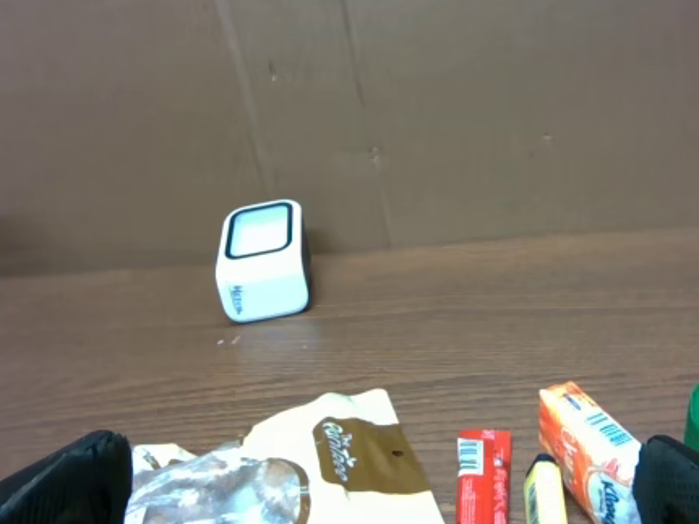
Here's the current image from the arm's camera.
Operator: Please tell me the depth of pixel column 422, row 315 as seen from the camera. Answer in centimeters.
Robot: 49.4cm
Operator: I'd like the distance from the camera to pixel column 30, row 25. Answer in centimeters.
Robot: 66.8cm
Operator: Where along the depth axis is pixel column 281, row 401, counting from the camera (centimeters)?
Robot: 42.1cm
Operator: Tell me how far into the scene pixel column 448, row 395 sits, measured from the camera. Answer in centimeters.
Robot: 38.5cm
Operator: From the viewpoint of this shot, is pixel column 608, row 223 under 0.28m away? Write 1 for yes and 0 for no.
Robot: 0
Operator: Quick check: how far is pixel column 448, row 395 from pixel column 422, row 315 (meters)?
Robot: 0.120m
